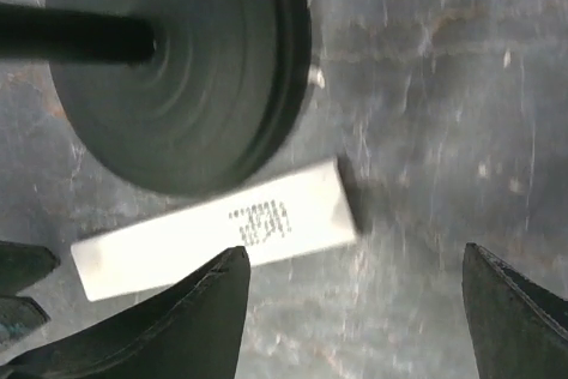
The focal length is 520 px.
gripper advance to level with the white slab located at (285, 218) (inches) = 1
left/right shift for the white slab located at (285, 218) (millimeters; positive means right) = -25
